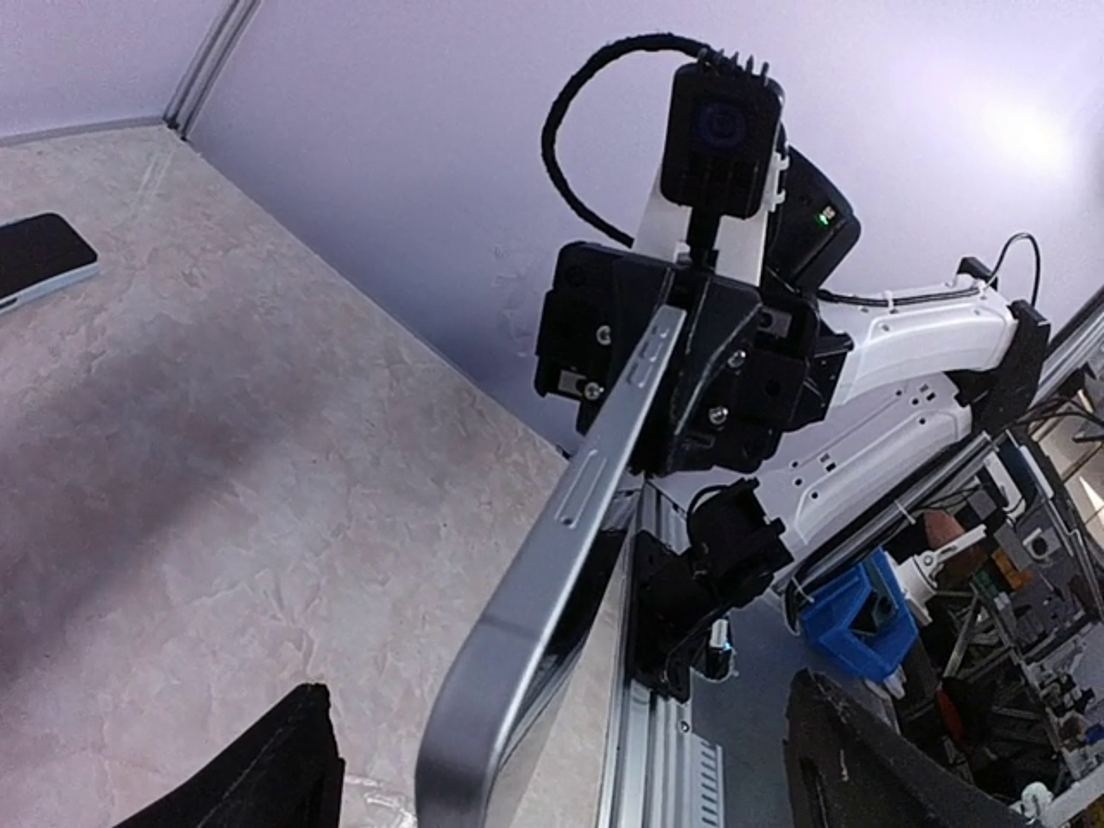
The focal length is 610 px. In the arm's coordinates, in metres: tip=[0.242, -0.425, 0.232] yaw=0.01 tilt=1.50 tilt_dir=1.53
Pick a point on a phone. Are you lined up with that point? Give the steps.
Phone: at (47, 257)
Going straight down, the gripper lands: below the image
Error right in the image ~ -0.297 m
Error up in the image ~ 0.273 m
Image right, in the arm's axes = (cos(yaw), sin(yaw)) = (cos(0.01), sin(0.01)) = (1.000, 0.010)
Image up, in the arm's axes = (-sin(yaw), cos(yaw)) = (-0.010, 1.000)
Move = error right * image right + error up * image up = -0.297 * (1.000, 0.010) + 0.273 * (-0.010, 1.000) = (-0.300, 0.270) m
Target = tip + move = (0.242, -0.425) + (-0.300, 0.270) = (-0.058, -0.155) m
Length of the move = sqrt((-0.300)**2 + 0.270**2) = 0.404 m
Lined up (within 0.02 m)? 0.404 >= 0.02, so no
